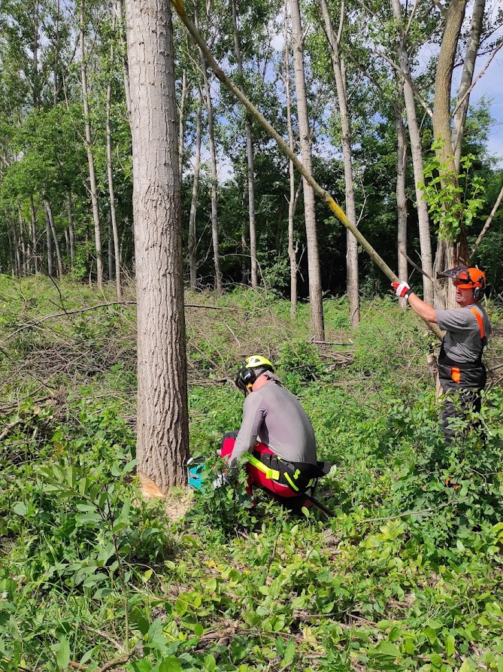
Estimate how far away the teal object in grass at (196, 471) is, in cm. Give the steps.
Endpoints: (196, 457), (196, 490)
True span ~ 26.7 cm
Span in pixels = 490 - 457 = 33 px
Focal length ~ 500 px
Depth = focal length * true span / span in pixels = 500 * 26.7 / 33 = 404.5 cm
